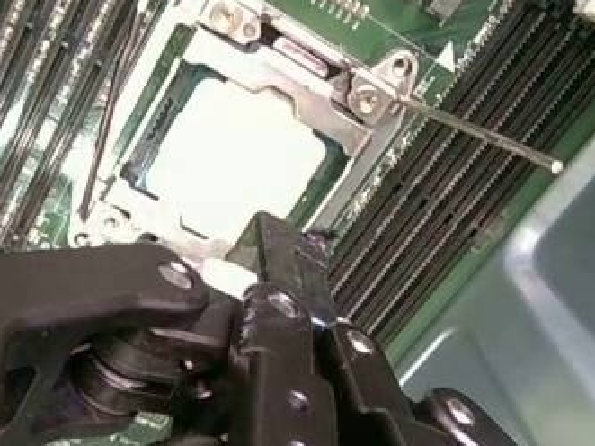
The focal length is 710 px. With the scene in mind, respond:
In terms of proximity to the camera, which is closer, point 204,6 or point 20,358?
point 20,358

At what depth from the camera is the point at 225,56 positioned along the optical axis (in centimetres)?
19.7

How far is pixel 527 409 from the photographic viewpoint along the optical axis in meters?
0.20

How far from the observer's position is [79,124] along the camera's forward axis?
205 millimetres

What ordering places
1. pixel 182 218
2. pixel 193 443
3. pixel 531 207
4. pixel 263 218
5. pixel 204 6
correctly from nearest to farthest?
pixel 193 443 → pixel 263 218 → pixel 204 6 → pixel 182 218 → pixel 531 207

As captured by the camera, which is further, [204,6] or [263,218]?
[204,6]

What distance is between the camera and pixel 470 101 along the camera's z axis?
8.55 inches

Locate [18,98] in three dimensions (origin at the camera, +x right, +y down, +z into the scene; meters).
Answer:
(-0.079, -0.035, 0.198)

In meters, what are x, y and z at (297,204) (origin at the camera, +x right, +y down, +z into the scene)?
(0.000, -0.006, 0.222)

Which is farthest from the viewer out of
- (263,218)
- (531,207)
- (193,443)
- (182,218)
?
(531,207)

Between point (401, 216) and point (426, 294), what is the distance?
0.103 ft

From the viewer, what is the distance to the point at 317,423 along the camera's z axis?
89 mm

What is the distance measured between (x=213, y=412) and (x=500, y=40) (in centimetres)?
14.8

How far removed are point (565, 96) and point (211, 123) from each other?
104mm

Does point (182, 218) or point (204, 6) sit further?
point (182, 218)

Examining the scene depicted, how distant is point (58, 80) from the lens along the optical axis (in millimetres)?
198

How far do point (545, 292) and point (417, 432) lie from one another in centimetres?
13.2

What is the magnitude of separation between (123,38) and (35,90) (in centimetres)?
2.9

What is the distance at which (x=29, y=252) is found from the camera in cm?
9.3

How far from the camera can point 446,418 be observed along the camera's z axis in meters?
0.12

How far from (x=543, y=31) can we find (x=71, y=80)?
0.13 metres

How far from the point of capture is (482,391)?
0.22 m

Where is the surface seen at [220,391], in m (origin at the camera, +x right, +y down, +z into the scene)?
(-0.011, 0.025, 0.103)
